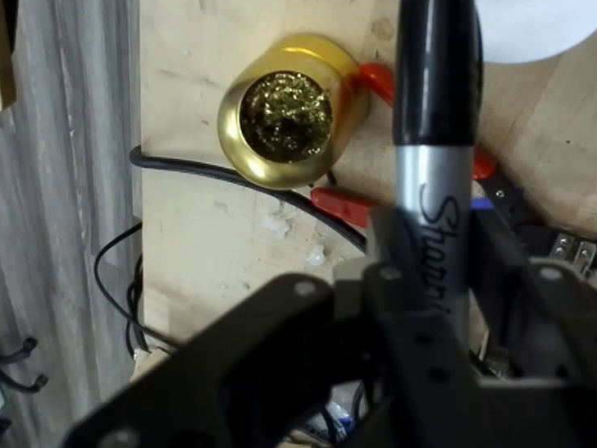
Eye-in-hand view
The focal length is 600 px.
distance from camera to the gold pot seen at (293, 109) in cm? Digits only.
29.5

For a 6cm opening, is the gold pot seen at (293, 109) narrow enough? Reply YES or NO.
NO.

